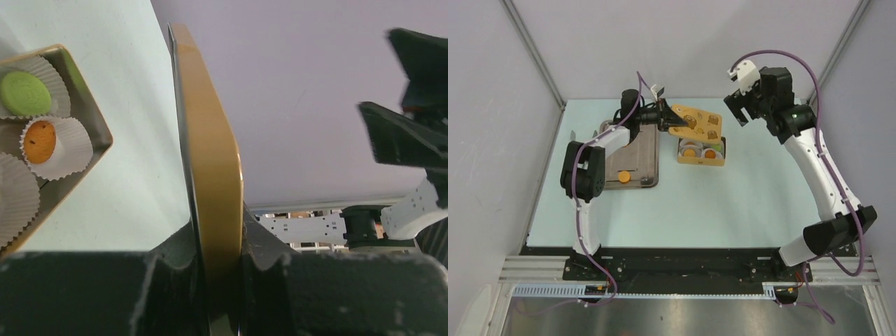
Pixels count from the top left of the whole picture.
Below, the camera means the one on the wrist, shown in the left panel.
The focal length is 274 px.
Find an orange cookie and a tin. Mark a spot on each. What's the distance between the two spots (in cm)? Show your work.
Orange cookie: pixel (40, 139), depth ~ 25.9 cm
Tin: pixel (98, 133), depth ~ 31.8 cm
Difference across the image ~ 3.2 cm
Depth difference = 31.8 - 25.9 = 5.9 cm
Distance = sqrt(difference across the image**2 + depth difference**2) = sqrt(3.2**2 + 5.9**2) = 6.7 cm
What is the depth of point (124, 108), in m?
0.44
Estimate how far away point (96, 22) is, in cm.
39.2
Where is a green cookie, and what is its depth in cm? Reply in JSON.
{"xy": [24, 93], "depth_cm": 25.8}
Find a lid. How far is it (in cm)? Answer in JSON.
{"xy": [208, 161], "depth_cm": 6.6}
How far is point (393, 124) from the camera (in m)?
0.26
